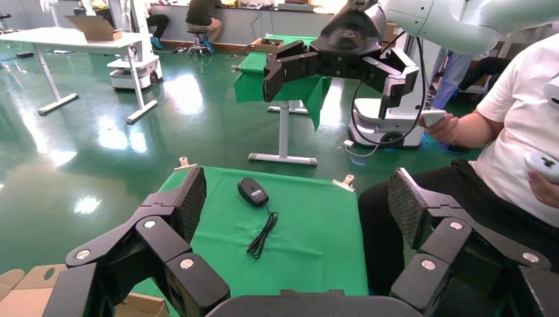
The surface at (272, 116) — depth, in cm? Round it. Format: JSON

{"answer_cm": 293}

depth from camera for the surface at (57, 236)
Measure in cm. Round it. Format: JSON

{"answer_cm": 165}

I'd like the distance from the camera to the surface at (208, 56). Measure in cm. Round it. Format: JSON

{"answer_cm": 461}

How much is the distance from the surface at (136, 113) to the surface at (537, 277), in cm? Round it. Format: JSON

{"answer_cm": 317}

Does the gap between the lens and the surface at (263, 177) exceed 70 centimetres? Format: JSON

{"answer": true}

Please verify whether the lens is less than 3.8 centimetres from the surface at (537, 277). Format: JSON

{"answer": false}

